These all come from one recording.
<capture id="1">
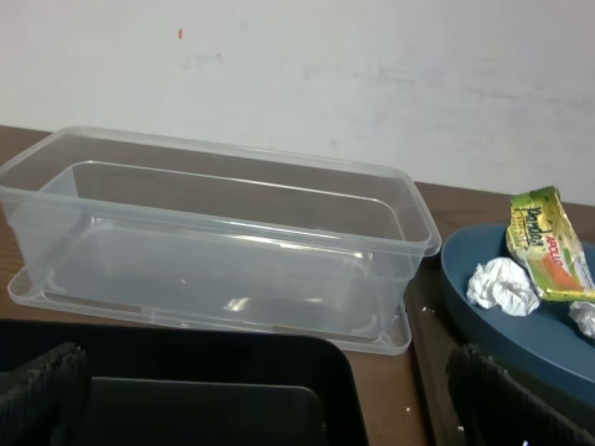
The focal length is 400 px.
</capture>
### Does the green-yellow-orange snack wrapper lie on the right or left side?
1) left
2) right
2

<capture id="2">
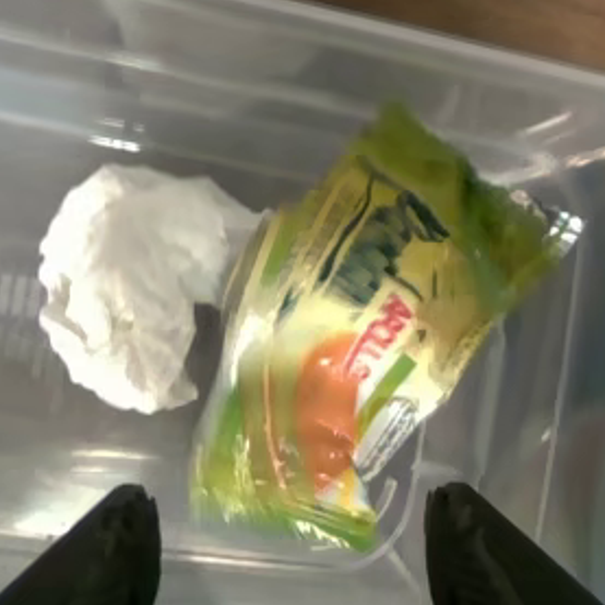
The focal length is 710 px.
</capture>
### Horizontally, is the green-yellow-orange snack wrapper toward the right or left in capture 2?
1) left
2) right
2

